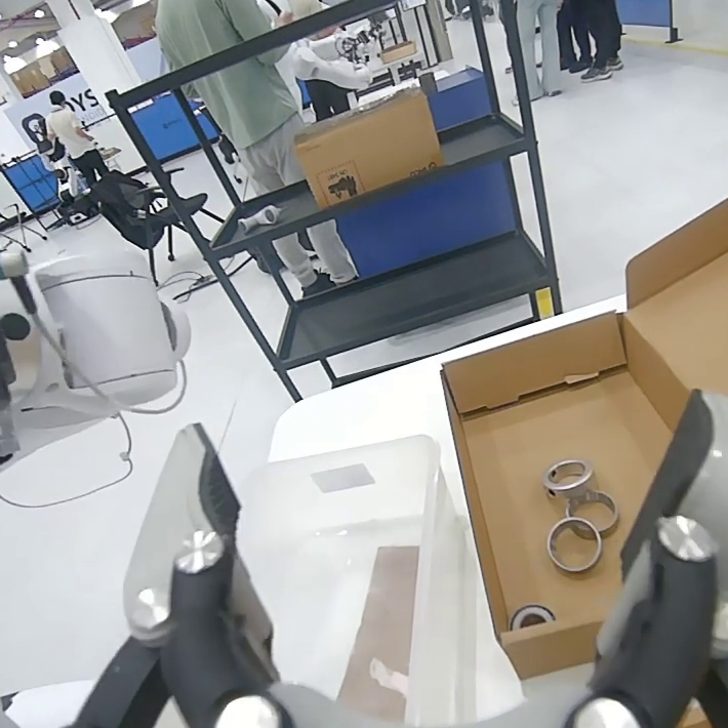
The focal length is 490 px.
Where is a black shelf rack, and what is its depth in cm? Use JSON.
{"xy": [498, 269], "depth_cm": 147.9}
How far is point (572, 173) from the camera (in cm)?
293.6
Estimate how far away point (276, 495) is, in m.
0.500
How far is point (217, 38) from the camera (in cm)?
155.3
